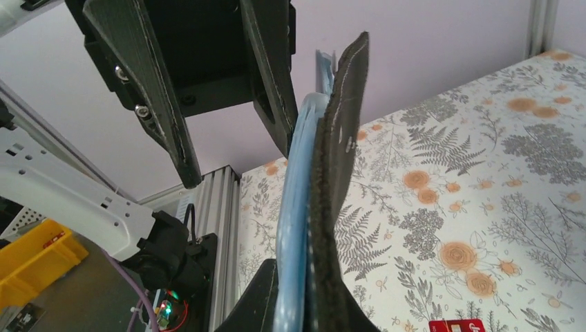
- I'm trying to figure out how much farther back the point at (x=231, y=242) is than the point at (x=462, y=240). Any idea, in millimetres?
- roughly 170 millimeters
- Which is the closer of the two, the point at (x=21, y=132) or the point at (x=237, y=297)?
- the point at (x=21, y=132)
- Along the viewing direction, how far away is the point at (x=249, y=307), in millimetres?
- roughly 63 millimeters
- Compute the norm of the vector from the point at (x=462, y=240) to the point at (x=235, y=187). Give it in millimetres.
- roughly 477 millimeters
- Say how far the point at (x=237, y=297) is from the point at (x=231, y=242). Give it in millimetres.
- roughly 119 millimeters
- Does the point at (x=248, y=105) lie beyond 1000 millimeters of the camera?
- no
